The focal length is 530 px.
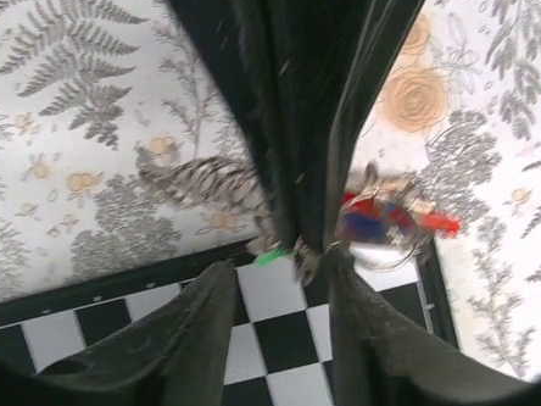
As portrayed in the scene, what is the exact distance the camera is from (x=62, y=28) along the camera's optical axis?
33.7 cm

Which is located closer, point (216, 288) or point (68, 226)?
point (216, 288)

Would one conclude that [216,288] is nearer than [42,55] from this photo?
Yes

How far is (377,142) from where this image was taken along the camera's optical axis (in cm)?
33.1

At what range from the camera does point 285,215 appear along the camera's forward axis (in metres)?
0.119

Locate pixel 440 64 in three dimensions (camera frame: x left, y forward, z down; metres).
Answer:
(-0.106, 0.323, -0.086)

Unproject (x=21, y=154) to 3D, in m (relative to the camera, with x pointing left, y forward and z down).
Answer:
(0.162, 0.347, -0.032)

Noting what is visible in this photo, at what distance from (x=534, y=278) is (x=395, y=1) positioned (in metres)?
0.274

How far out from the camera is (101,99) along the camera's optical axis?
340 millimetres

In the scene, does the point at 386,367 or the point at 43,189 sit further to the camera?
the point at 43,189

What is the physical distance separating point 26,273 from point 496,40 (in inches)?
13.37

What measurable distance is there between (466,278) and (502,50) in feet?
0.477

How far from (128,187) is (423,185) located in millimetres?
190

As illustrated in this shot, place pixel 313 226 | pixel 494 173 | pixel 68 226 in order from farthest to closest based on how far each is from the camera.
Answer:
pixel 68 226 → pixel 494 173 → pixel 313 226

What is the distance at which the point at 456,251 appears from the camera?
0.335m

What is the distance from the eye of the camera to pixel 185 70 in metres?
0.334

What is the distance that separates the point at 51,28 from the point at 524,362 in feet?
1.233

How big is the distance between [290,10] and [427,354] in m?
0.059

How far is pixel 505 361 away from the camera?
340 mm

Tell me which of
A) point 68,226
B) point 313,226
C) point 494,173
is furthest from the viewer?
point 68,226

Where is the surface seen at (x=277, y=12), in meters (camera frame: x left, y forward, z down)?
(-0.001, 0.084, -0.030)

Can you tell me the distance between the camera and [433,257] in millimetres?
316

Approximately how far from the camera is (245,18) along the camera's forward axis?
8.4 centimetres
